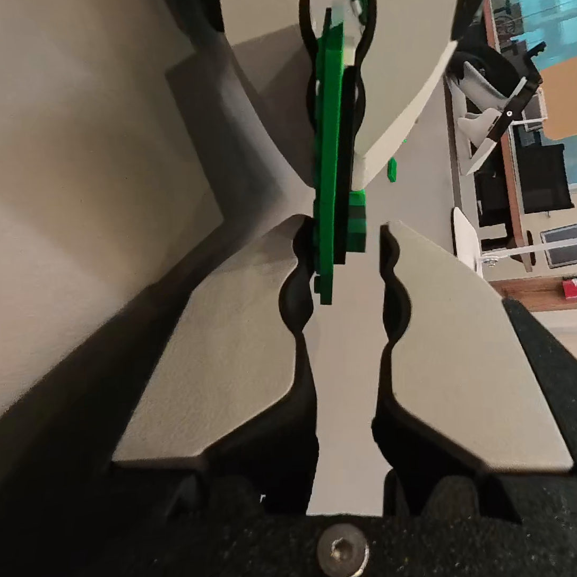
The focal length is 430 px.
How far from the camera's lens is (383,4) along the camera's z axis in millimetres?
100

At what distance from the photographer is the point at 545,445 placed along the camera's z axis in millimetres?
62

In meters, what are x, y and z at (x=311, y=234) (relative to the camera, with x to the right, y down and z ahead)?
(0.007, -0.016, 0.118)

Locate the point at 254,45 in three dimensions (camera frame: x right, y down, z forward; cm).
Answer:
(-0.8, -6.6, 11.1)

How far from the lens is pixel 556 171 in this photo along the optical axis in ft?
7.825

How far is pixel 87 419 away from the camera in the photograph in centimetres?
7.5

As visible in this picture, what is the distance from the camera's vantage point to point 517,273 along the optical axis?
346.8 cm

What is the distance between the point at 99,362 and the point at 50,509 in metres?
0.036

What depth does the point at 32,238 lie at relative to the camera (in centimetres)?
8.7

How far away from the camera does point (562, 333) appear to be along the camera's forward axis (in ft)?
10.633

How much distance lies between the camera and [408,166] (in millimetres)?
314

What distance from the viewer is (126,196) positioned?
0.105 meters

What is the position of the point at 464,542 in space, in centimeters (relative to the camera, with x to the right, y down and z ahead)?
(2.1, 2.9, 5.0)
